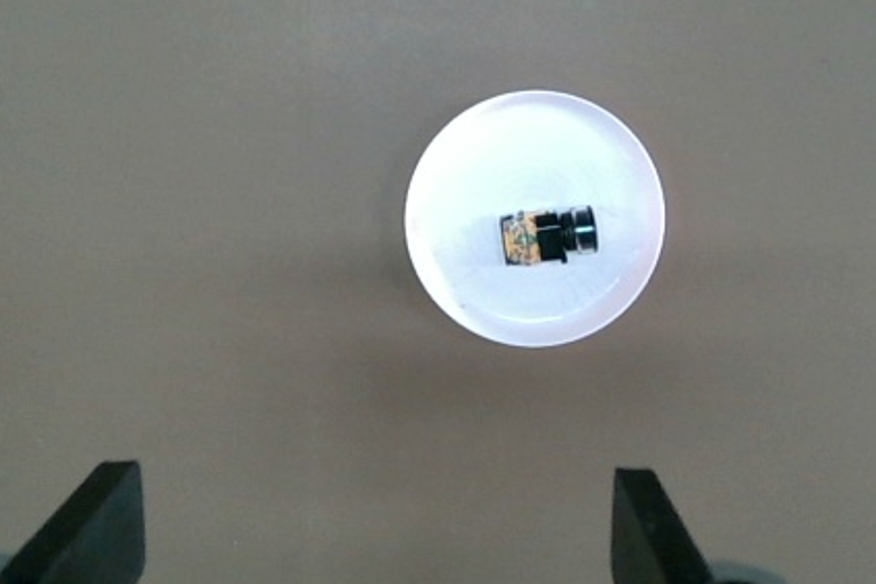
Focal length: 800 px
Seen from the gripper's frame, the fingertips reach the round white plate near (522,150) by moving 76mm to the right, 44mm up and 423mm forward.
